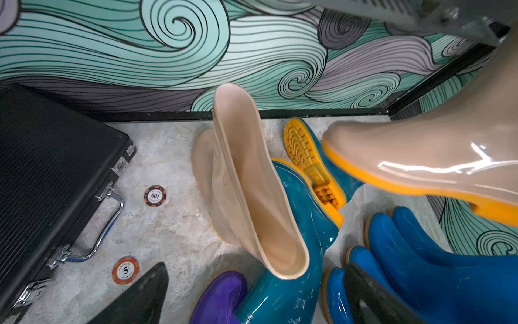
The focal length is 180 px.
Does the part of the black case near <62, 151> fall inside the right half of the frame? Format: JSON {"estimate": "no"}
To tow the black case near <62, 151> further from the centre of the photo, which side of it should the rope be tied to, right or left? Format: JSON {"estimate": "left"}
